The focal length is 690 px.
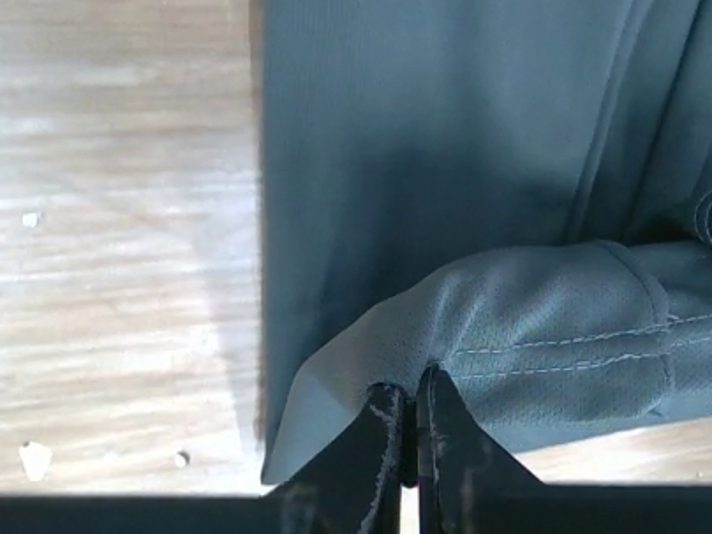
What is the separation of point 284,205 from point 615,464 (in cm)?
21.0

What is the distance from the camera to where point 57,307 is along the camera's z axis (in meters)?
0.215

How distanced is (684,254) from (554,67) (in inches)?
2.67

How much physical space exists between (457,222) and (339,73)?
0.200ft

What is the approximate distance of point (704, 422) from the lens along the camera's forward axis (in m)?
0.314

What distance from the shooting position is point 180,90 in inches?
7.52

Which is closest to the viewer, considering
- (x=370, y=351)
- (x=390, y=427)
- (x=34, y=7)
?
(x=390, y=427)

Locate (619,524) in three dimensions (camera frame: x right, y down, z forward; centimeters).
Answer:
(1.2, 1.2, 3.1)

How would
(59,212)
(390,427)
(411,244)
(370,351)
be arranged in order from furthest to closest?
(411,244) → (59,212) → (370,351) → (390,427)

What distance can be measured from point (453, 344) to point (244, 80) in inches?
3.78

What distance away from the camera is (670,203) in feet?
0.753

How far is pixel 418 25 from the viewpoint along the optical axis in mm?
193

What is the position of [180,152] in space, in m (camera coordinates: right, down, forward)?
(-0.048, -0.032, 0.199)

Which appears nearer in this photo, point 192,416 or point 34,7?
point 34,7

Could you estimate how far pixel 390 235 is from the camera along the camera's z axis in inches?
8.69

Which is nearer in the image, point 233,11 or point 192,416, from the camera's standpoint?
point 233,11

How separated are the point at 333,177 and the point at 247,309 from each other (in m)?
0.053

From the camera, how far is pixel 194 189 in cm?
20.5

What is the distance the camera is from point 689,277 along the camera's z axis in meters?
0.176

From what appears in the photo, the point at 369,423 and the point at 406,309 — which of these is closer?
the point at 369,423

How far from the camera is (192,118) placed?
0.195 m

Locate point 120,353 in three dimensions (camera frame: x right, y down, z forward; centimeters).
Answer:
(-7.4, 2.8, 22.8)

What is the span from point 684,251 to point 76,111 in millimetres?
167
